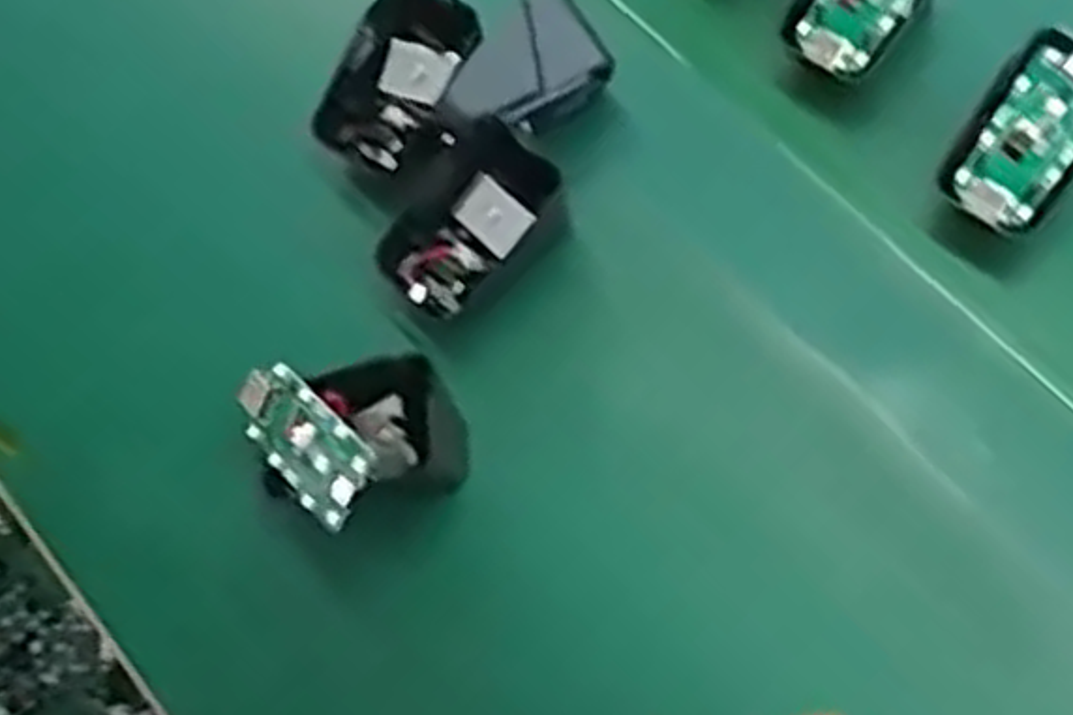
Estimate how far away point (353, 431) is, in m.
0.40
